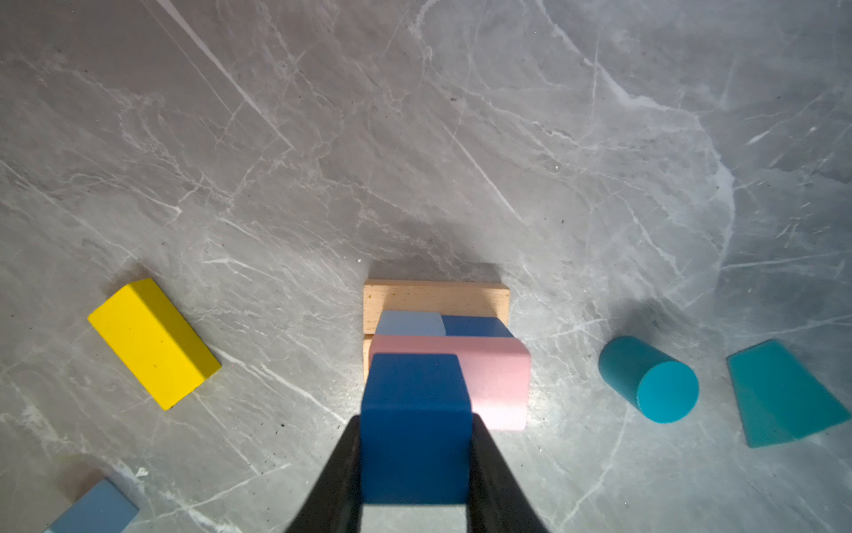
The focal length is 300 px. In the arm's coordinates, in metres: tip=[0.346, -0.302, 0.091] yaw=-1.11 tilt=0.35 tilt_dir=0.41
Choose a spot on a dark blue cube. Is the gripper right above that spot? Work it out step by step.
Dark blue cube: pixel (415, 415)
Spot straight below the gripper: (413, 433)
Error right in the image ≈ 0.000 m
Error up in the image ≈ 0.014 m
Image right, in the arm's axes = (cos(yaw), sin(yaw)) = (cos(-1.11), sin(-1.11)) = (0.445, -0.896)
Image up, in the arm's axes = (-sin(yaw), cos(yaw)) = (0.896, 0.445)
Move = error right * image right + error up * image up = 0.000 * (0.445, -0.896) + 0.014 * (0.896, 0.445) = (0.013, 0.006) m
Target = tip + move = (0.346, -0.302) + (0.013, 0.006) = (0.359, -0.296) m
Length of the move = sqrt(0.013^2 + 0.006^2) = 0.014 m
Lined up (within 0.02 m)? 0.014 < 0.02, so yes
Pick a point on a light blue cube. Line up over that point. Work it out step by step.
Light blue cube: pixel (408, 322)
Spot straight below the gripper: (413, 433)
Error right in the image ≈ -0.001 m
Error up in the image ≈ 0.020 m
Image right, in the arm's axes = (cos(yaw), sin(yaw)) = (cos(-1.11), sin(-1.11)) = (0.445, -0.896)
Image up, in the arm's axes = (-sin(yaw), cos(yaw)) = (0.896, 0.445)
Move = error right * image right + error up * image up = -0.001 * (0.445, -0.896) + 0.020 * (0.896, 0.445) = (0.017, 0.010) m
Target = tip + move = (0.346, -0.302) + (0.017, 0.010) = (0.363, -0.292) m
Length of the move = sqrt(0.017^2 + 0.010^2) = 0.01972 m
Lined up before the move (within 0.02 m)? 0.01972 < 0.02, so yes
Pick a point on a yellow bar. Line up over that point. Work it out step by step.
Yellow bar: pixel (155, 344)
Spot straight below the gripper: (413, 433)
Error right in the image ≈ -0.132 m
Error up in the image ≈ 0.003 m
Image right, in the arm's axes = (cos(yaw), sin(yaw)) = (cos(-1.11), sin(-1.11)) = (0.445, -0.896)
Image up, in the arm's axes = (-sin(yaw), cos(yaw)) = (0.896, 0.445)
Move = error right * image right + error up * image up = -0.132 * (0.445, -0.896) + 0.003 * (0.896, 0.445) = (-0.056, 0.120) m
Target = tip + move = (0.346, -0.302) + (-0.056, 0.120) = (0.290, -0.182) m
Length of the move = sqrt((-0.056)^2 + 0.120^2) = 0.132 m
Lined up before the move (within 0.02 m)? 0.132 >= 0.02, so no
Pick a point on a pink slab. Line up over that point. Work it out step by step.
Pink slab: pixel (499, 379)
Spot straight below the gripper: (413, 433)
Error right in the image ≈ 0.032 m
Error up in the image ≈ 0.009 m
Image right, in the arm's axes = (cos(yaw), sin(yaw)) = (cos(-1.11), sin(-1.11)) = (0.445, -0.896)
Image up, in the arm's axes = (-sin(yaw), cos(yaw)) = (0.896, 0.445)
Move = error right * image right + error up * image up = 0.032 * (0.445, -0.896) + 0.009 * (0.896, 0.445) = (0.022, -0.025) m
Target = tip + move = (0.346, -0.302) + (0.022, -0.025) = (0.368, -0.327) m
Length of the move = sqrt(0.022^2 + (-0.025)^2) = 0.033 m
Lined up before the move (within 0.02 m)? 0.033 >= 0.02, so no
